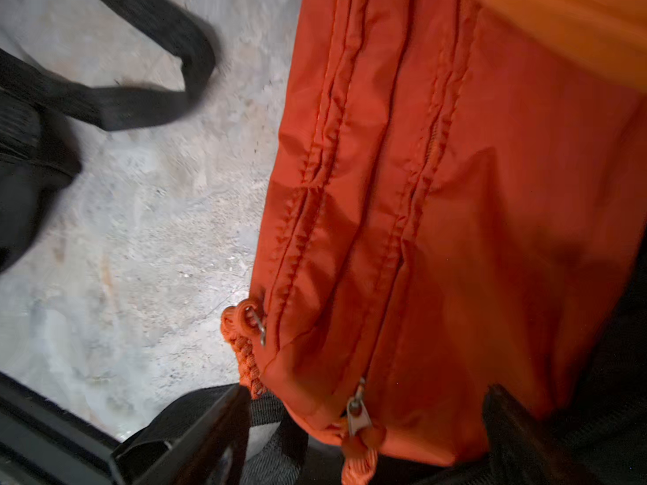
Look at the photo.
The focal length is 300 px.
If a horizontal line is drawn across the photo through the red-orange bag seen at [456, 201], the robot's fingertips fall below it.
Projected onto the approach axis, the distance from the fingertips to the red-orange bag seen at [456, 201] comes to 6.7 centimeters.
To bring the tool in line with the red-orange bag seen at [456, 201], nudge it right.
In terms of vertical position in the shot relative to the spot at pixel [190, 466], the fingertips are further up.
